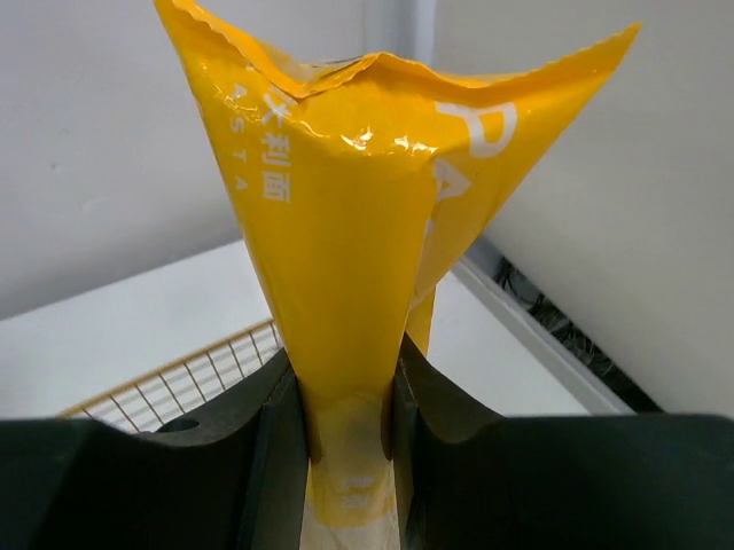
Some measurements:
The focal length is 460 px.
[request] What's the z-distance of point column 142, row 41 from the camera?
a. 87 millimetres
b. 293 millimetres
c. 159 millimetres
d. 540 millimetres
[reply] d. 540 millimetres
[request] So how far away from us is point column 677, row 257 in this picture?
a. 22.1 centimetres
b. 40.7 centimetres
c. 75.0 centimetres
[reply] b. 40.7 centimetres
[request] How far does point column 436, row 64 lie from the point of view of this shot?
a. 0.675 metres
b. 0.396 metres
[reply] a. 0.675 metres
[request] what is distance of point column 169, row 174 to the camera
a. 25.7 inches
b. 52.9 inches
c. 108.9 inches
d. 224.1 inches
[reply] a. 25.7 inches
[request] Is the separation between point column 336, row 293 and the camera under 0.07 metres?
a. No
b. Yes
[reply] a. No
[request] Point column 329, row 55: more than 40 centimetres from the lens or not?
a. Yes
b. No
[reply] a. Yes
